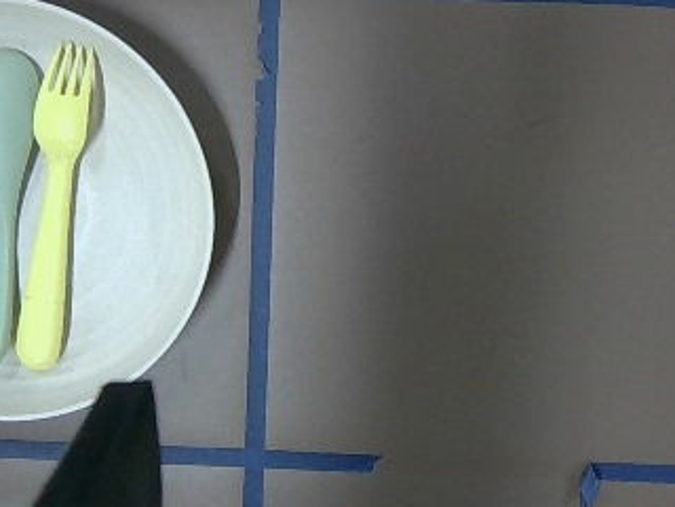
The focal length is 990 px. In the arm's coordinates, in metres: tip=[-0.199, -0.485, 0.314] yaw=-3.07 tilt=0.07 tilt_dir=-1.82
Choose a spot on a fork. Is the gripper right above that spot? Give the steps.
Fork: at (70, 79)
Going straight down, the gripper lands at: (404, 157)
Error right in the picture ≈ -0.153 m
Error up in the picture ≈ 0.040 m
Picture right, in the arm's axes = (cos(yaw), sin(yaw)) = (cos(-3.07), sin(-3.07)) = (-0.997, -0.072)
Picture up, in the arm's axes = (-sin(yaw), cos(yaw)) = (0.072, -0.997)
Move = error right × picture right + error up × picture up = -0.153 × (-0.997, -0.072) + 0.040 × (0.072, -0.997) = (0.155, -0.029) m
Target = tip + move = (-0.199, -0.485) + (0.155, -0.029) = (-0.044, -0.514) m
Length of the move = √(0.155² + (-0.029)²) = 0.158 m
Lined up (within 0.02 m)? 0.158 ≥ 0.02, so no
